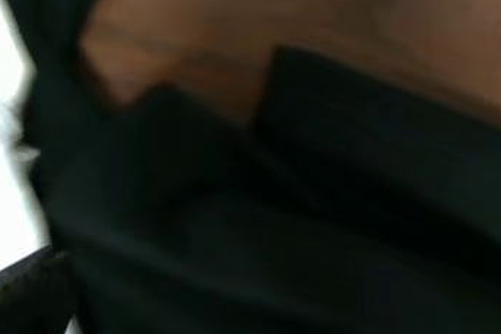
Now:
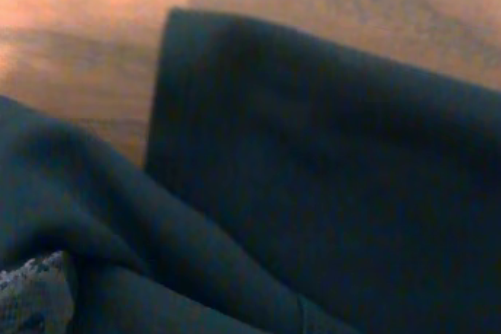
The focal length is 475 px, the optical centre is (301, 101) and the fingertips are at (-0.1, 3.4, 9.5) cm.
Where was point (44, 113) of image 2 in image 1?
[195, 97]
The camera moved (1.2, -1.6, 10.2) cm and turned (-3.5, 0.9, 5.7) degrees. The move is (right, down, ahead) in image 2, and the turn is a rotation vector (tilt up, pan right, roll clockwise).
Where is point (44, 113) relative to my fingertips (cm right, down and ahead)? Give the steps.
In image 1: (195, 97)
Lens distortion: small
Without the rotation = (195, 97) rotated by (3.5, -0.9, -5.7) degrees = (186, 79)
Parallax in x = 186 - 44 = 142 px
Pixels from centre = 186 - 301 = -115 px
Depth = (focal length * move right - pixels from centre * move ahead) / parallax = (475 * 1.2 - (-115) * 10.2) / 142 = (570 - (-1173)) / 142 = 1743 / 142 = 12.3 cm
Right of the camera = (x - centre x) * depth / focal length = (44 - 301) * 12.3 / 475 = -6.7 cm
Down from the camera = (y - centre y) * depth / focal length = (113 - 101) * 12.3 / 475 = 0.3 cm
From the fingertips = (right, down, depth) - fingertips = (-6.7, 0.3, 12.3) - (-0.1, 3.4, 9.5) = (-6.6, -3.1, 2.8) cm
Between the fingers? no
